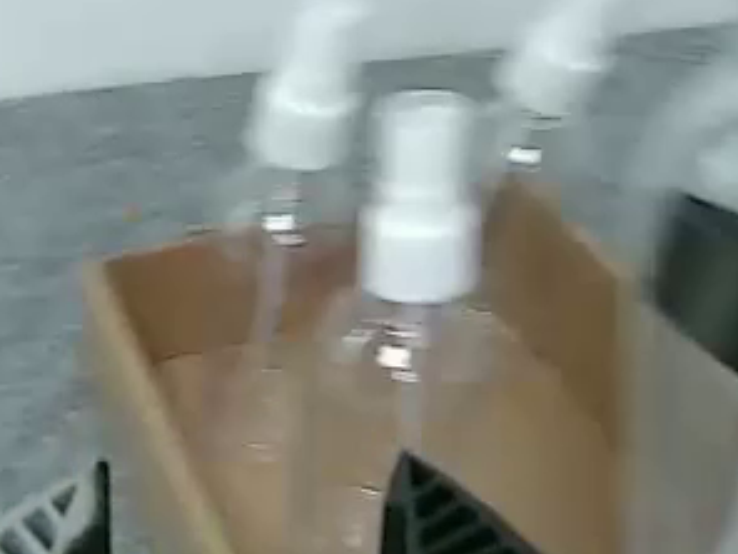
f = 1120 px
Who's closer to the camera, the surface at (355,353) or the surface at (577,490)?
surface at (355,353)
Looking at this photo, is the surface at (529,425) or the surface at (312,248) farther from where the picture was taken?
surface at (529,425)
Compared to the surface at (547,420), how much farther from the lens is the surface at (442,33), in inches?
7
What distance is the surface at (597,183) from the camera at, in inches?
19
